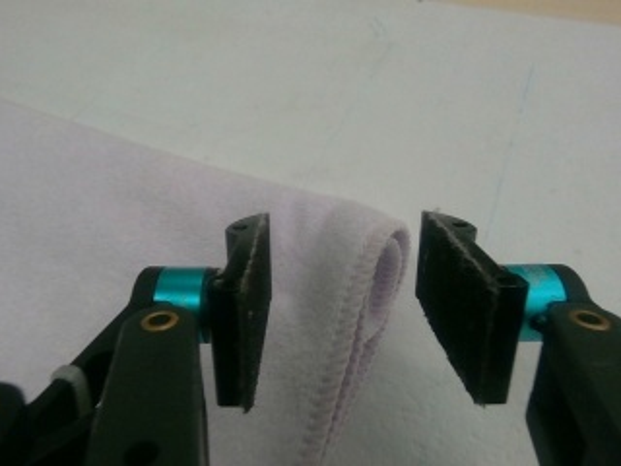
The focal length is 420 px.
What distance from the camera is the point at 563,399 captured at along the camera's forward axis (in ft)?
0.211

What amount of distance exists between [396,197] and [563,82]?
10.4 centimetres

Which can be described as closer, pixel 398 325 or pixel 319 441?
pixel 319 441

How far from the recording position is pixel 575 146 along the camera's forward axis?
17.2 centimetres

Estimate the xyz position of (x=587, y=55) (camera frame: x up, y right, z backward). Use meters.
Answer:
(0.086, 0.133, -0.205)

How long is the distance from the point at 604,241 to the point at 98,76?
0.254 meters

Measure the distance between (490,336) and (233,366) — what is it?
4.5 centimetres

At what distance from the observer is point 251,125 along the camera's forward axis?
0.197m

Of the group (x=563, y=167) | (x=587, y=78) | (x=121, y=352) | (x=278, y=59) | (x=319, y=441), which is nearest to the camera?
(x=121, y=352)

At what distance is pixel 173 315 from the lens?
6.9 centimetres

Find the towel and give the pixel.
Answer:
(383,282)

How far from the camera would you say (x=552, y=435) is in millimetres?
67

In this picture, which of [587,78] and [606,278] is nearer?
[606,278]

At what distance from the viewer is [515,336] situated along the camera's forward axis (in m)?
0.073

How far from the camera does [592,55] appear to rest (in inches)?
8.05

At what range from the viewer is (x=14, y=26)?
279mm

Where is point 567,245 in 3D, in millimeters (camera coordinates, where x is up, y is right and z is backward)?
(-4, 88, -146)
